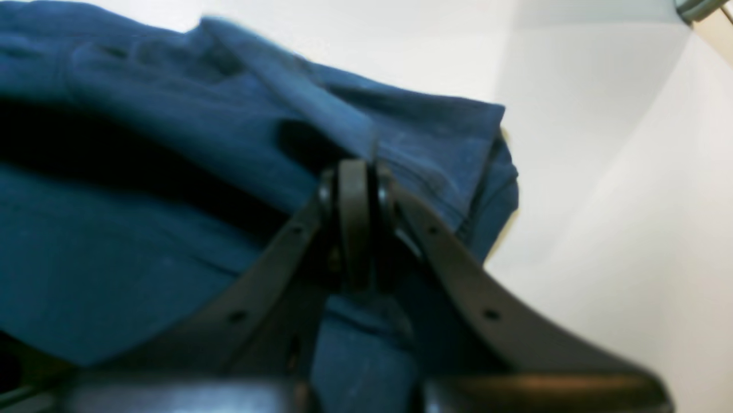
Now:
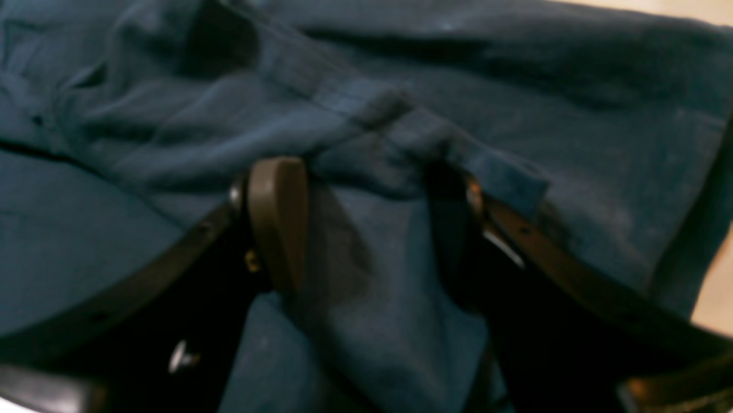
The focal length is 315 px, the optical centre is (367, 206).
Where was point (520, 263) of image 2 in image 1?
on the gripper
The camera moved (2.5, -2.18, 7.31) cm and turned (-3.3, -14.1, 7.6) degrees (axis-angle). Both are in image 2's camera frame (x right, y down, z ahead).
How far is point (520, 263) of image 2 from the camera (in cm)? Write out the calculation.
Match in image 1: it moves with the camera, so can't triangulate
Depth ≈ 7.0 cm
